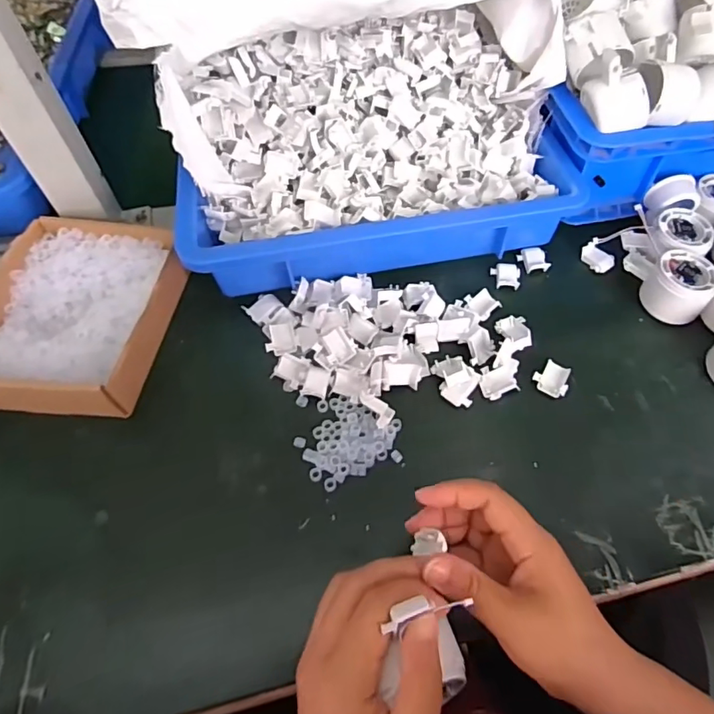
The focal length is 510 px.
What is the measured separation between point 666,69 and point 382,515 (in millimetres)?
455

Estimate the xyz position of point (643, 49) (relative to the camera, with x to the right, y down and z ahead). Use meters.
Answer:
(0.283, -0.303, 0.434)

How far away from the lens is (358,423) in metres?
0.435

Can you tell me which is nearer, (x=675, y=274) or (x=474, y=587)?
(x=474, y=587)

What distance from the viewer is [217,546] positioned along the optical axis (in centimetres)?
40.3

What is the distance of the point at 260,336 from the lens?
0.475 m

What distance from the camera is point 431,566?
1.018 feet

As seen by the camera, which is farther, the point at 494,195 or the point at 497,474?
the point at 494,195

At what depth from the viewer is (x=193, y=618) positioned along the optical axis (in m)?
0.385

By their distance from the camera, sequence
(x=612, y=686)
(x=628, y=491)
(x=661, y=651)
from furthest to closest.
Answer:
1. (x=661, y=651)
2. (x=628, y=491)
3. (x=612, y=686)

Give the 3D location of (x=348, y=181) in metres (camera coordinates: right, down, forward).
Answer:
(-0.006, -0.170, 0.478)

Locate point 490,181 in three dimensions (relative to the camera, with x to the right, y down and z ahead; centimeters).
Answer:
(13.7, -17.9, 48.7)

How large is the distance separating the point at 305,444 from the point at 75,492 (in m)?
0.168

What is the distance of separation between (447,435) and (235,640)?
0.656 feet

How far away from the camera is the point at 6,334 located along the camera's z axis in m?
0.459

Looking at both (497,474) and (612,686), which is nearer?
(612,686)

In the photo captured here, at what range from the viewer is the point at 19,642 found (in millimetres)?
384

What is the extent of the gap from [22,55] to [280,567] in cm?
42.3

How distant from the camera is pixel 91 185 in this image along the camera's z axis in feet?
1.614

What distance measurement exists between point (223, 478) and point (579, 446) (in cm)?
28.4

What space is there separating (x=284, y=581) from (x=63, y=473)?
0.616 ft

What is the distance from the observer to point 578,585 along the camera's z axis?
1.034 ft

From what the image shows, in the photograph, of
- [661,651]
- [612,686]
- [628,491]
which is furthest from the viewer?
[661,651]
